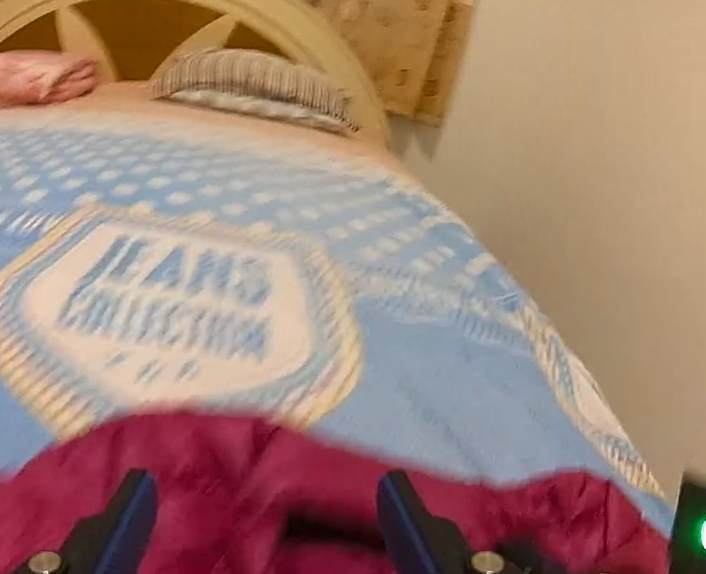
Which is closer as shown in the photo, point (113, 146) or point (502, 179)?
point (113, 146)

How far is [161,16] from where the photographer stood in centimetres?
121.4

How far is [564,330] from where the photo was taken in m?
1.52

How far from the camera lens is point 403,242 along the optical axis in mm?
638

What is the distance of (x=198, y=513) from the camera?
172mm

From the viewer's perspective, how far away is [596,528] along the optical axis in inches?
9.98

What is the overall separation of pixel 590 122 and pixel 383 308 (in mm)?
1533

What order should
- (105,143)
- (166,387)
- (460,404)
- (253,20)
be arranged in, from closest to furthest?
(166,387)
(460,404)
(105,143)
(253,20)

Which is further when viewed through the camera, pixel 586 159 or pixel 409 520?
pixel 586 159

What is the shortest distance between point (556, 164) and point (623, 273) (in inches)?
22.19

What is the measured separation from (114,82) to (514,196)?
167.9 centimetres

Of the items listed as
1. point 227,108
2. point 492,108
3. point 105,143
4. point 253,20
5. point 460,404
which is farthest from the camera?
point 492,108

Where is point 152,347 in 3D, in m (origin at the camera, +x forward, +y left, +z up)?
(0.292, 0.145, -0.042)

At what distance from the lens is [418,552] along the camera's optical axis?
0.255ft

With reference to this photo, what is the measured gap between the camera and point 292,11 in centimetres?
132.3

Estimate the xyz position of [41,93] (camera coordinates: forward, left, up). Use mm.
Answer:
(829, 740, 542)

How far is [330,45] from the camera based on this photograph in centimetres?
141.8

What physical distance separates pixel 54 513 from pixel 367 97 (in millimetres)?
1631

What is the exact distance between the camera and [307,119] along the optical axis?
1.22 metres

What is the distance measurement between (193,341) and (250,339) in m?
0.05

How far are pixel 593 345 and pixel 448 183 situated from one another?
911 millimetres

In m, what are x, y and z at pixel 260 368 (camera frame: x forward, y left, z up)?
(0.313, 0.068, -0.060)

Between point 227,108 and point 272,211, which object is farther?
point 227,108
